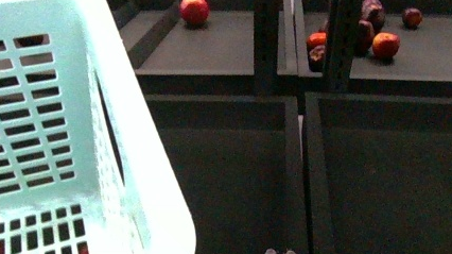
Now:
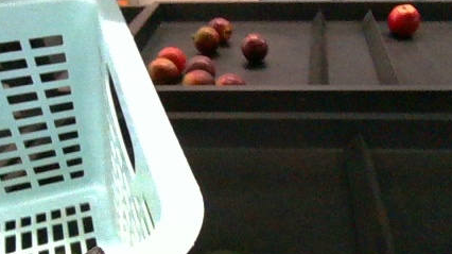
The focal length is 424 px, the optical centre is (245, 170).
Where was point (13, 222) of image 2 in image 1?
[2, 225]
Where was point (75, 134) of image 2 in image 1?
[64, 135]
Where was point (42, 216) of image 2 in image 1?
[32, 218]
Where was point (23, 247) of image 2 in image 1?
[13, 251]
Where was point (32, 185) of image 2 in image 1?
[20, 187]
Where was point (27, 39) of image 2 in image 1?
[11, 39]
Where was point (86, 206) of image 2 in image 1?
[77, 208]
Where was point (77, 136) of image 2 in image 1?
[67, 137]
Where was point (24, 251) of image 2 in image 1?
out of view
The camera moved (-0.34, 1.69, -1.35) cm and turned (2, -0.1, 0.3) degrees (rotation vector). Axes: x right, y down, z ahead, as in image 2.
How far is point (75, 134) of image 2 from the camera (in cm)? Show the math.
Same point in image 1: (64, 135)
Lens distortion: small
Corrected for the turn = (64, 135) rotated by (-2, 0.1, -0.3) degrees = (65, 151)
Parallax in y = 151 - 134 = 17 px
Pixels from centre = 151 - 170 = -19 px
Depth = (focal length * move down - pixels from centre * move ahead) / parallax = (424 * 1.69 - (-19) * (-1.35)) / 17 = (716.56 - 25.65) / 17 = 690.91 / 17 = 40.6 cm
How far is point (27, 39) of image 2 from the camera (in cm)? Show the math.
Same point in image 1: (11, 39)
Lens distortion: small
Corrected for the turn = (11, 39) rotated by (-2, 0.1, -0.3) degrees = (14, 56)
Parallax in y = 56 - 39 = 17 px
Pixels from centre = 56 - 170 = -114 px
Depth = (focal length * move down - pixels from centre * move ahead) / parallax = (424 * 1.69 - (-114) * (-1.35)) / 17 = (716.56 - 153.9) / 17 = 562.66 / 17 = 33.1 cm
